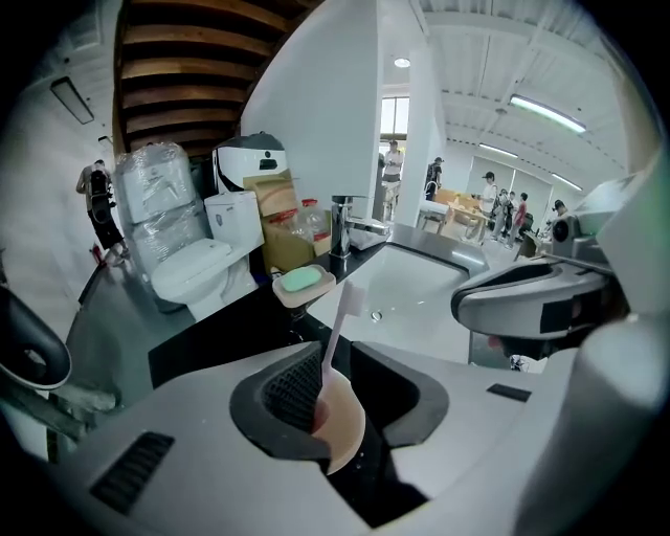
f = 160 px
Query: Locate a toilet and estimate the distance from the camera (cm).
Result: 194,263, 61.3 cm
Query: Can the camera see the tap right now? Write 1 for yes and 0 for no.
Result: 1
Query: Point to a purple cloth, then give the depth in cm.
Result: This photo doesn't show any purple cloth.
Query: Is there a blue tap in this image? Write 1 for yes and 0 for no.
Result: 0
